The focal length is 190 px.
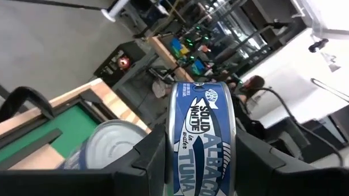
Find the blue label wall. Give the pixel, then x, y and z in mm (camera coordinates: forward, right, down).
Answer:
[190, 167], at (87, 7, 33)

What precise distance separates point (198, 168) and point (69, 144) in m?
0.47

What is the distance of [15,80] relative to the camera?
4.663 ft

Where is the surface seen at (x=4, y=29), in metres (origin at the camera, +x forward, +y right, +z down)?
(1.630, -1.478, -0.596)

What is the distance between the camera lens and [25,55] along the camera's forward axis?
64.04 inches

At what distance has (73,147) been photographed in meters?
0.46

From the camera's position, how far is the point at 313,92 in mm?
2911

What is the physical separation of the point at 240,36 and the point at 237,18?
0.35m

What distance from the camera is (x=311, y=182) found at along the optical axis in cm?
4.2

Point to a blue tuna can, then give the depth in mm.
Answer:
[202,142], 87 mm

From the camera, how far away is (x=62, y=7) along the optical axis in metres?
2.53

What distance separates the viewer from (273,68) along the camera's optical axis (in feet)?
10.30

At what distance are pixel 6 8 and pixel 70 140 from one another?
6.948 ft

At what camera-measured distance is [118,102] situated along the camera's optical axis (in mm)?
713

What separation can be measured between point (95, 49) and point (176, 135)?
2.74 m

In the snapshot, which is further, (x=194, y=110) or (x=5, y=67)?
(x=5, y=67)

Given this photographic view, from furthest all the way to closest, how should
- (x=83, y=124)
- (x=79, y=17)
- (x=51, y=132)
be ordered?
(x=79, y=17) > (x=83, y=124) > (x=51, y=132)

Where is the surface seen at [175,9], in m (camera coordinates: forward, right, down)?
(3.843, 0.018, -1.834)

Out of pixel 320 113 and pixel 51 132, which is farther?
pixel 320 113
